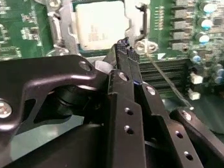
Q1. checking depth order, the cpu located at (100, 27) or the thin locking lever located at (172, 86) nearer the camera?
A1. cpu

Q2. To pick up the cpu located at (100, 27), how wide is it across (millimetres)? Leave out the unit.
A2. 44

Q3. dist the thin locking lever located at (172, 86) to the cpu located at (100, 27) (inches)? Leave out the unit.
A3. 3.8

